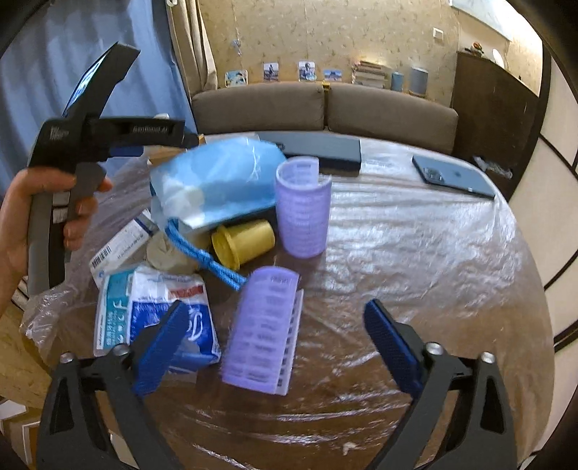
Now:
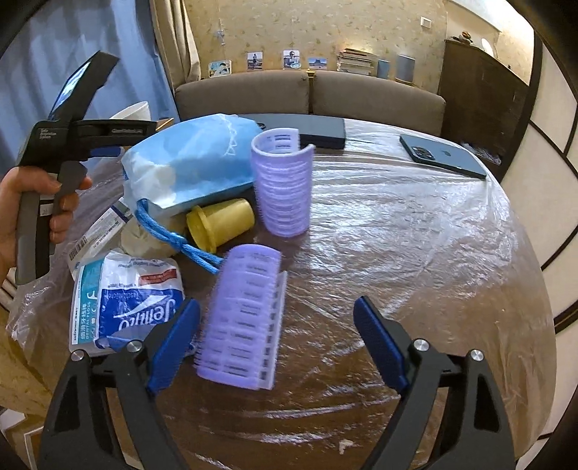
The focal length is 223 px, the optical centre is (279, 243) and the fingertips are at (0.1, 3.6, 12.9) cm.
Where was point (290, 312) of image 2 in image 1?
[305, 327]
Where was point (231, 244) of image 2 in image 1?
[253, 265]
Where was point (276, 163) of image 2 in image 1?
[298, 194]
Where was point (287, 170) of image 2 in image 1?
[307, 200]
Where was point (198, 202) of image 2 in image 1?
[224, 222]
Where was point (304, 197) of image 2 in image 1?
[322, 223]
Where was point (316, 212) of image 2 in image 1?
[331, 234]
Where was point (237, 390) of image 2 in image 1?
[255, 395]
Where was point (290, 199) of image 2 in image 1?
[309, 225]
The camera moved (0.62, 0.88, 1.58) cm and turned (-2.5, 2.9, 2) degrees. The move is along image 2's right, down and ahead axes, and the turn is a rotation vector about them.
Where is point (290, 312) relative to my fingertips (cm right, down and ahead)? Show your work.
Same point in image 1: (305, 327)
Lens distortion: small
Without the rotation = (305, 327) rotated by (2.5, -2.9, -2) degrees = (296, 315)
Shift in x = 296 - 290 = 6 px, too small to triangulate
Estimated depth ~ 14.4 cm
Right of the camera = (x - centre x) * depth / focal length = (290 - 279) * 14.4 / 223 = 0.7 cm
Down from the camera = (y - centre y) * depth / focal length = (312 - 243) * 14.4 / 223 = 4.5 cm
Offset = (right, down, depth) - fingertips = (0.7, 4.5, 14.4) - (0.1, 3.6, 12.9) = (0.6, 0.9, 1.5) cm
Between the fingers? maybe
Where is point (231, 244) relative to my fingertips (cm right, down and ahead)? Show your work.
Same point in image 1: (253, 265)
Lens distortion: too large to triangulate
Estimated depth ~ 17.9 cm
Right of the camera = (x - centre x) * depth / focal length = (231 - 279) * 17.9 / 223 = -3.9 cm
Down from the camera = (y - centre y) * depth / focal length = (244 - 243) * 17.9 / 223 = 0.1 cm
Offset = (right, down, depth) - fingertips = (-3.9, 0.1, 17.9) - (0.1, 3.6, 12.9) = (-4.0, -3.5, 5.0) cm
Between the fingers? no
